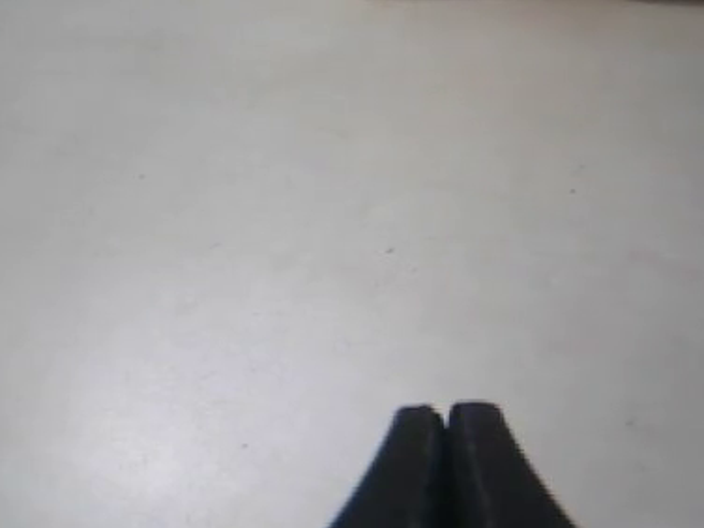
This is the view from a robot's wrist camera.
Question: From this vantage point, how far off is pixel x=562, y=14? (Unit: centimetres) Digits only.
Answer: 51

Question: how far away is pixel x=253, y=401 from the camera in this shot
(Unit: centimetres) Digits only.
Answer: 45

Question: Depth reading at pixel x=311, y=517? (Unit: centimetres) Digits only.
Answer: 40

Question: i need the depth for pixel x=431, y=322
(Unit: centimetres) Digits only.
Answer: 43

